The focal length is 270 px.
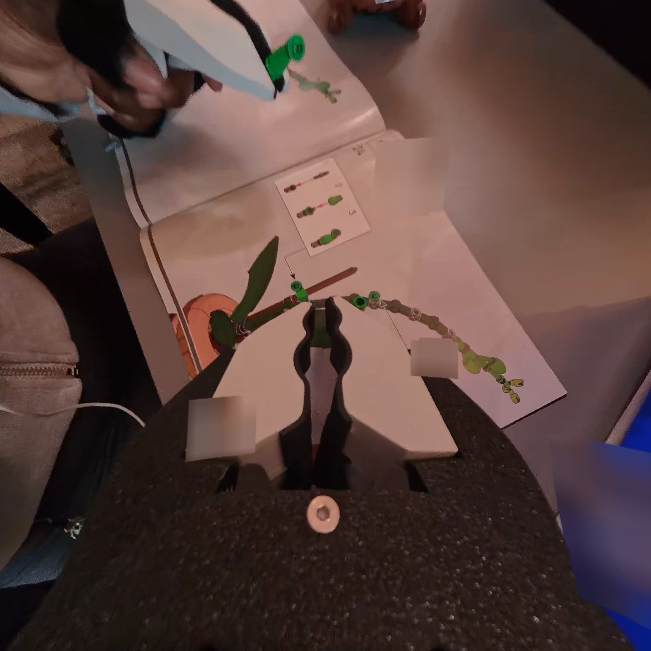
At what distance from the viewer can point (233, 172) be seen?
0.182 m

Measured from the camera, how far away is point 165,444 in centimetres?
6.5

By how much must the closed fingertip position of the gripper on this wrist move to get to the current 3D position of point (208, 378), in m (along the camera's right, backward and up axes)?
(-0.034, 0.061, -0.027)

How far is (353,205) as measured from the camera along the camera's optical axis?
173mm

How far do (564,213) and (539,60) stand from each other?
129 millimetres

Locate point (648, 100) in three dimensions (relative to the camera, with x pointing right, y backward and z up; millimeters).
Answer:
(219, -186, 153)

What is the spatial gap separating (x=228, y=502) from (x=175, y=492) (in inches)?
0.54

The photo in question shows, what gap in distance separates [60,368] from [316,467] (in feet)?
0.707

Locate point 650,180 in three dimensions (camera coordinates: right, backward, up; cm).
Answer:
(20.2, -17.0, 9.0)

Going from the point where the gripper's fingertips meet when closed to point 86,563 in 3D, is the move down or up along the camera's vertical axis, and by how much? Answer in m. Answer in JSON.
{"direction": "down", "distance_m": 0.051}

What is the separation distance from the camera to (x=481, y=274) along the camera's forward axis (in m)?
0.159

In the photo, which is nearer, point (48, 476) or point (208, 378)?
point (208, 378)

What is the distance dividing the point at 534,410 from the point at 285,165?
0.206 meters

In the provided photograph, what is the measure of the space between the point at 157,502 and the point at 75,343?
0.251 meters

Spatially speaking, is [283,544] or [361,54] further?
[361,54]

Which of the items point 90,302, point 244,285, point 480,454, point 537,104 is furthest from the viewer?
point 90,302

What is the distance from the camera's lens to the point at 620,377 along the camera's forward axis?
0.466ft

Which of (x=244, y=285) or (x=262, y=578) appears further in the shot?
(x=244, y=285)

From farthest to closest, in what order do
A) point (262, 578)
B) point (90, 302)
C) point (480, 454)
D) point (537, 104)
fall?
point (90, 302) → point (537, 104) → point (480, 454) → point (262, 578)

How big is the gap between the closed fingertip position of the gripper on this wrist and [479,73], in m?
0.212

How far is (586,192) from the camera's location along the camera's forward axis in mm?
170

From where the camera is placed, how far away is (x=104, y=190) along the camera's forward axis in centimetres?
18.3

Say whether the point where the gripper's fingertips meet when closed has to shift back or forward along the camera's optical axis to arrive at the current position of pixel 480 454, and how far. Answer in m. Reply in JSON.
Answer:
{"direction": "back", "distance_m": 0.080}

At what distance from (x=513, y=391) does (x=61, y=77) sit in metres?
0.300

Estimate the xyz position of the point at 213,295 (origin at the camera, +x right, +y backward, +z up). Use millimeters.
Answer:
(-66, -161, 18)

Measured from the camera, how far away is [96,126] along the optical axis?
196 mm

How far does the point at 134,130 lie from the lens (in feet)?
0.591
